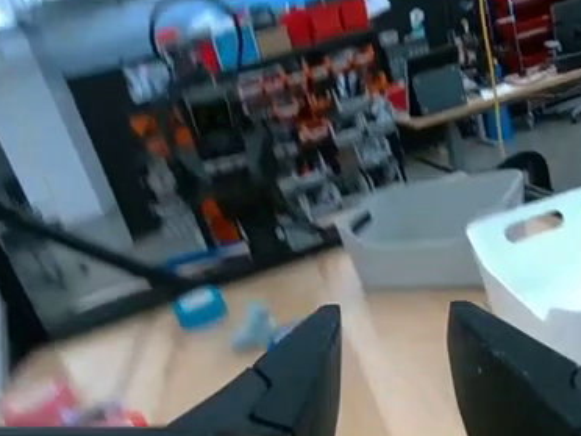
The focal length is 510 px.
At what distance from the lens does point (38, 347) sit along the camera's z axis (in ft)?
2.476

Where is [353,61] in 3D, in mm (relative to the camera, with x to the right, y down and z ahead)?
(290, -703, 2295)

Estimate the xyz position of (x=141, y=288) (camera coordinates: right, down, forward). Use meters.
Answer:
(-0.227, 0.109, 0.807)

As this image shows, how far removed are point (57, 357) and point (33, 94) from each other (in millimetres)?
3818

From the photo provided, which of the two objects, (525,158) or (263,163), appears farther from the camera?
(525,158)

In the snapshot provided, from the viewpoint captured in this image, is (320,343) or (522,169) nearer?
(320,343)

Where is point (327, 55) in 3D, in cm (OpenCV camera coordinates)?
(17.0, -72.4, 228.8)

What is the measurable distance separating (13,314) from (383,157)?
74.15 inches

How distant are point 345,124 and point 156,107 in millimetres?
1095

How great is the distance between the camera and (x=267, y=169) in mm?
606

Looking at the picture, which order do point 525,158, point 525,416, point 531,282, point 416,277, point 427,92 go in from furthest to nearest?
point 427,92, point 525,158, point 416,277, point 531,282, point 525,416

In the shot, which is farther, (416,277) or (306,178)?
(306,178)

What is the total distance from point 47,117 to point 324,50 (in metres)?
2.623

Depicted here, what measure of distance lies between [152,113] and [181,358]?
244.2 cm

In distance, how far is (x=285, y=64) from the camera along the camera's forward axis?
2.294 m

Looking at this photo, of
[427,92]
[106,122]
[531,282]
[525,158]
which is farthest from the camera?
[106,122]

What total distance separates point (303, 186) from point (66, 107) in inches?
95.73

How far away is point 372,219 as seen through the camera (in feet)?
2.015

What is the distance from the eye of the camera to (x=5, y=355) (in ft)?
2.297

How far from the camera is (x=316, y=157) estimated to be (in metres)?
2.414

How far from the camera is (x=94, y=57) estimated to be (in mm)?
3750

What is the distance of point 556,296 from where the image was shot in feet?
1.413

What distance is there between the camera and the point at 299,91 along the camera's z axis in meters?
2.316
